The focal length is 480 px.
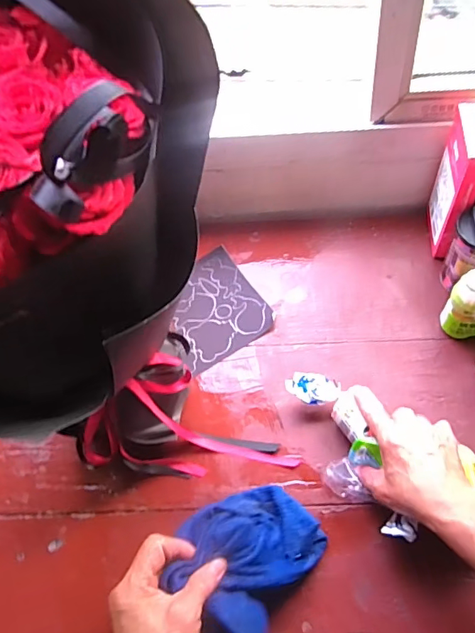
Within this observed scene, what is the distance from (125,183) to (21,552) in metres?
0.422

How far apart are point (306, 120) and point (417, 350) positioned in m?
0.334

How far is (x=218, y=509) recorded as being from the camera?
1.390ft

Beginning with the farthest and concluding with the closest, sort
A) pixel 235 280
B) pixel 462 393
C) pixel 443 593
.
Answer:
pixel 235 280 > pixel 462 393 > pixel 443 593

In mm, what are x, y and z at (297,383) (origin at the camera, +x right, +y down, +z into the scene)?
(71, 77, 529)

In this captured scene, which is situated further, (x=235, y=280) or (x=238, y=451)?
(x=235, y=280)

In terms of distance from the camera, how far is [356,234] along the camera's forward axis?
677mm

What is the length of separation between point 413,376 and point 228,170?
14.61 inches

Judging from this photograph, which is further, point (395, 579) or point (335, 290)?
point (335, 290)

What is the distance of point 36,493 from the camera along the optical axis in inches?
21.31

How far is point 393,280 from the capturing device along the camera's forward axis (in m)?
0.626

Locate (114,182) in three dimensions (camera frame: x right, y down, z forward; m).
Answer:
(-0.059, -0.067, 0.270)

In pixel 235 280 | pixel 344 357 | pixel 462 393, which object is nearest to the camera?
pixel 462 393

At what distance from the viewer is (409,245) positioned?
65.5 centimetres

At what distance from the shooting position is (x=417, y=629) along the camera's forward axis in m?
0.405

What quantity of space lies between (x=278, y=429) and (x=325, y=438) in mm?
54

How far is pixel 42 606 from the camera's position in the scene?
485mm

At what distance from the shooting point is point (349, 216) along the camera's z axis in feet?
2.300

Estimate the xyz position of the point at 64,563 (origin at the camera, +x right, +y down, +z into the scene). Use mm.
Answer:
(-171, 255, 501)

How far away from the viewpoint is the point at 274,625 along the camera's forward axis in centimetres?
42.6

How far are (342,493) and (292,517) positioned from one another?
0.059 m

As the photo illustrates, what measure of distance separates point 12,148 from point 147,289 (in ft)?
0.374

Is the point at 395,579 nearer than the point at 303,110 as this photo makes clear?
Yes
